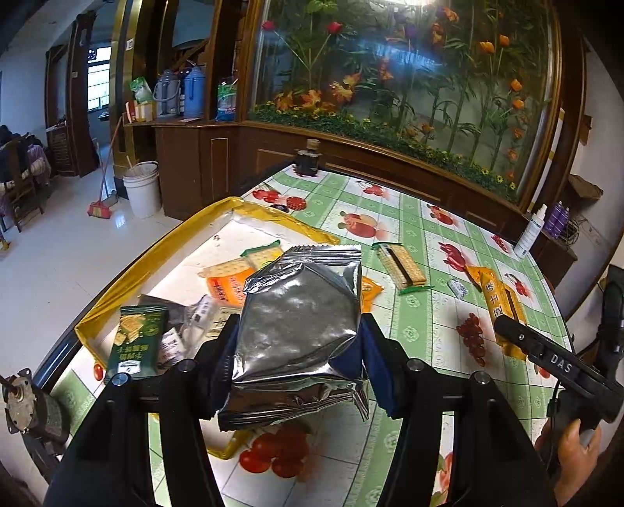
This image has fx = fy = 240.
Prompt: How much extra distance from the camera does the small grey sweet at 456,289 have compared with the dark green pack at 137,343?
[A] 0.17m
[B] 0.04m
[C] 0.02m
[D] 0.08m
Response: A

Prompt: Please determine whether the cracker sleeve at 402,265 is closer to the camera than point 404,415.
[A] No
[B] Yes
Response: A

Prompt: Who is nearer to the camera, point 132,121 or the crinkly silver pack at 300,312?
[A] the crinkly silver pack at 300,312
[B] point 132,121
Response: A

Prompt: distance camera point 196,325
[A] 0.21m
[B] 0.36m
Response: A

Prompt: how far away is the yellow box at 156,250 from the camera in this shot
[A] 0.17m
[B] 0.11m
[C] 0.25m
[D] 0.08m
Response: C

